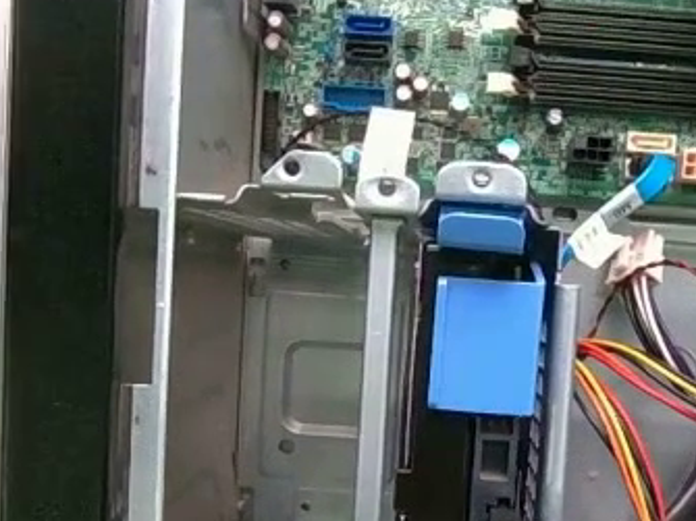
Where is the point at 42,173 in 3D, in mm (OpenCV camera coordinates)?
(-52, -15, 152)

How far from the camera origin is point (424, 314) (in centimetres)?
16.1

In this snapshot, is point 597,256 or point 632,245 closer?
point 597,256

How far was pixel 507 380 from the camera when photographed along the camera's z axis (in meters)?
0.156

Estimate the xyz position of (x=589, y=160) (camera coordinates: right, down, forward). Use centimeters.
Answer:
(8.4, -3.5, 28.3)

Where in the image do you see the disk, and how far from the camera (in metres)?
(483, 347), 0.157 metres

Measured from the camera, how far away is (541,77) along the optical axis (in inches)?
11.37

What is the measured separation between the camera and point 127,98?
6.03 inches

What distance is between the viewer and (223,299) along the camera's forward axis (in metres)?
0.287

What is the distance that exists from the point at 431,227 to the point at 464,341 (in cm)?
2.4

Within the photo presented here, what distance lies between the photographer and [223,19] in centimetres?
26.5

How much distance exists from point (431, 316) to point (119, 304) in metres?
0.057

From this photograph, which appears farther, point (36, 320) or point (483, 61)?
point (483, 61)

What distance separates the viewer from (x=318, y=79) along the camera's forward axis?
304 millimetres

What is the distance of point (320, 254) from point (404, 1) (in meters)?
0.096

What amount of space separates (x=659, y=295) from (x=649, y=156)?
53 millimetres

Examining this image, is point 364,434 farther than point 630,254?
No

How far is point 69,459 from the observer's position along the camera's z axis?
0.150m
